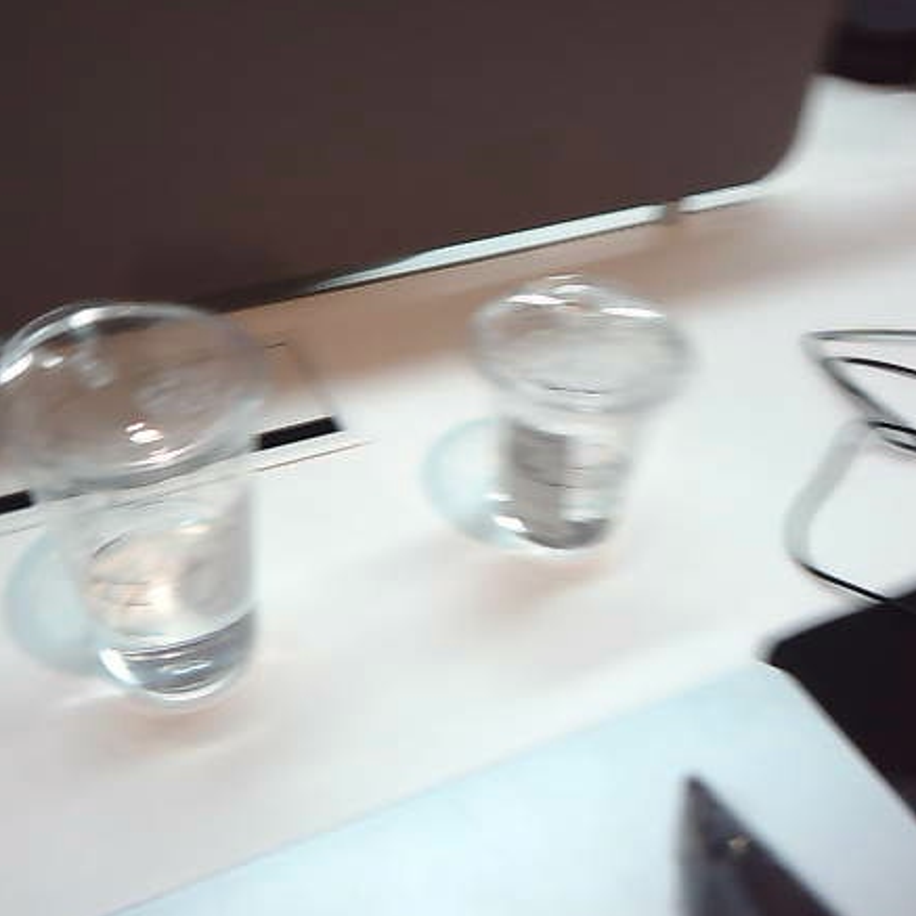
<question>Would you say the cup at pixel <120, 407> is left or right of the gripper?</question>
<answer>left</answer>
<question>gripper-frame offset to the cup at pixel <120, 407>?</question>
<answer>left by 0.081 meters; down by 0.069 meters; forward by 0.220 meters</answer>
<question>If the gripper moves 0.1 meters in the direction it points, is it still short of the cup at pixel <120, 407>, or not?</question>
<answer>yes</answer>
